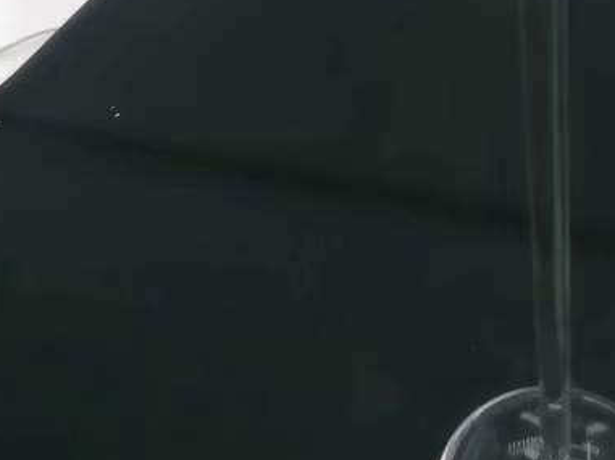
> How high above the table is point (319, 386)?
It's 0.0 cm up.
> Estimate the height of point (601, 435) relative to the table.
It's 8.3 cm up.
